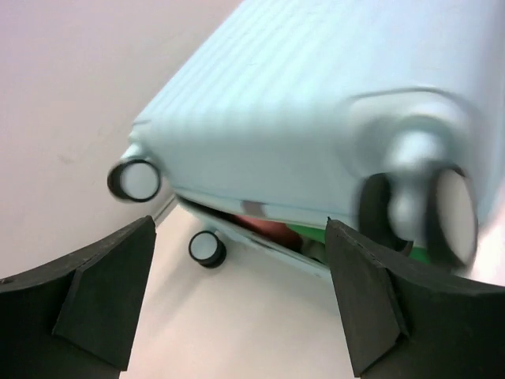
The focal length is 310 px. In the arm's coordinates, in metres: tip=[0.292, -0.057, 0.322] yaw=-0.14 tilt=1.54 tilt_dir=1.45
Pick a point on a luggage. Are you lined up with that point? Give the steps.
Luggage: at (316, 103)
Where the gripper would land, going straight down: (363, 348)
Offset right in the picture ≈ 0.042 m, after correcting for the viewing angle (in raw pixels, the point is left of the landing spot)
Offset up in the picture ≈ 0.108 m
Picture right, in the arm's axes = (cos(yaw), sin(yaw)) = (cos(-0.14), sin(-0.14)) = (0.990, -0.140)
Picture up, in the arm's axes = (-sin(yaw), cos(yaw)) = (0.140, 0.990)
Move = offset right * picture right + offset up * picture up = 0.042 * (0.990, -0.140) + 0.108 * (0.140, 0.990) = (0.057, 0.101) m
New position = tip + move = (0.292, -0.057) + (0.057, 0.101) = (0.349, 0.044) m
Distance to move = sqrt(0.057^2 + 0.101^2) = 0.116 m
Lined up (within 0.02 m)? 0.116 >= 0.02, so no
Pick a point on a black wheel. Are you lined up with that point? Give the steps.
Black wheel: at (207, 249)
Where the gripper would land, going straight down: (363, 348)
Offset right in the picture ≈ -0.216 m
Offset up in the picture ≈ 0.166 m
Picture right, in the arm's axes = (cos(yaw), sin(yaw)) = (cos(-0.14), sin(-0.14)) = (0.990, -0.140)
Picture up, in the arm's axes = (-sin(yaw), cos(yaw)) = (0.140, 0.990)
Move = offset right * picture right + offset up * picture up = -0.216 * (0.990, -0.140) + 0.166 * (0.140, 0.990) = (-0.191, 0.195) m
New position = tip + move = (0.292, -0.057) + (-0.191, 0.195) = (0.101, 0.138) m
Distance to move = sqrt((-0.191)^2 + 0.195^2) = 0.273 m
Lined up (within 0.02 m)? 0.273 >= 0.02, so no
